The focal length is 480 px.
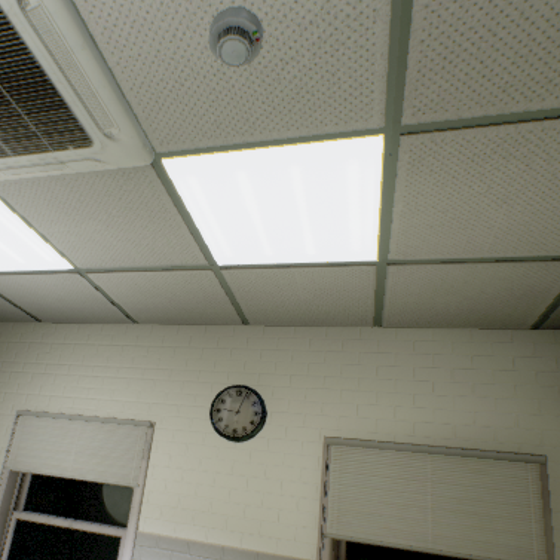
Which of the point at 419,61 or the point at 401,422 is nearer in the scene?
the point at 419,61

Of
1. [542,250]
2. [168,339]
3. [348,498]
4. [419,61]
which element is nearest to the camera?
[419,61]

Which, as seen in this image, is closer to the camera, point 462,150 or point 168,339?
point 462,150

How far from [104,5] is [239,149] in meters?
0.74

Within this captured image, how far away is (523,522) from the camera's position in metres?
2.96

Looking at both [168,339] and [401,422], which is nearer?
[401,422]

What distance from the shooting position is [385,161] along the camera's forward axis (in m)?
2.17

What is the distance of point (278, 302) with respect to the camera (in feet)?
11.3

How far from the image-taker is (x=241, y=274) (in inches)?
122

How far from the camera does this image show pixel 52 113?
1.86 m

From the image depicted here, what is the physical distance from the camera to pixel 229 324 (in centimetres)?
390

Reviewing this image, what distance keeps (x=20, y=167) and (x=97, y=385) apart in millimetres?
2274

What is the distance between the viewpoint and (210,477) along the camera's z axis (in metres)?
3.37

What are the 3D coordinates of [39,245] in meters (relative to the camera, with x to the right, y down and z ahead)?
(-1.56, -0.22, 2.93)

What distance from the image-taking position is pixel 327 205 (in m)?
2.43

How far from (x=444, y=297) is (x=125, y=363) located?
2.53 m

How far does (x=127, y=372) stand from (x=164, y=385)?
38 centimetres

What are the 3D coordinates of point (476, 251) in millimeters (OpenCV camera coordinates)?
(992, -119, 2720)

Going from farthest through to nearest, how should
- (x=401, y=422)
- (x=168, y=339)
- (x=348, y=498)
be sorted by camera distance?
(x=168, y=339)
(x=401, y=422)
(x=348, y=498)

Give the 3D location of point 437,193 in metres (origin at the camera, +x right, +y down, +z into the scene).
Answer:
(0.67, -0.36, 2.32)

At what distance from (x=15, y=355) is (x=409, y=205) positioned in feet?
12.1

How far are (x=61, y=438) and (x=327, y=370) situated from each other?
2262 mm

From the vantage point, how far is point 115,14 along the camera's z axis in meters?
1.59
